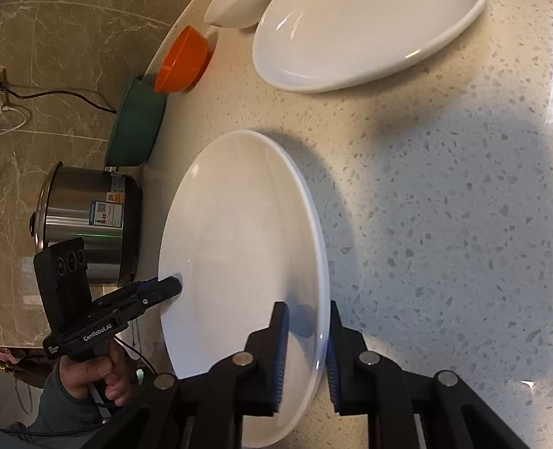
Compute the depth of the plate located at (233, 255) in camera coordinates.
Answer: approximately 194 mm
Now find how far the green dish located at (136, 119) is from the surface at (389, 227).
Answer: approximately 466 mm
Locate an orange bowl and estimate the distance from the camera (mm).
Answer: (183, 60), 277 mm
